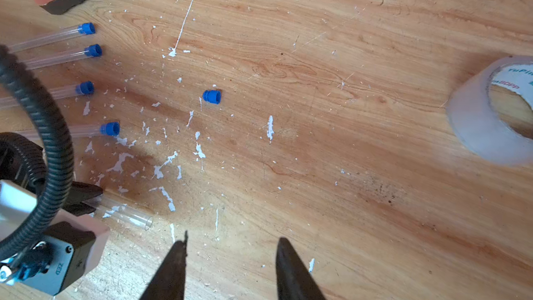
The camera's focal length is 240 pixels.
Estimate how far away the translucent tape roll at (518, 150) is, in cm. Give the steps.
True size ≈ 10.0 cm
Edges: (515, 56), (515, 164)
Size in the image = 164 − 56 = 108 px
Distance = focal length × true size ÷ size in the image = 240 × 10.0 ÷ 108 = 22.2 cm
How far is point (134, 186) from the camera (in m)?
0.292
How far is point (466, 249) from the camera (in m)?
0.231
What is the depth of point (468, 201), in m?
0.244
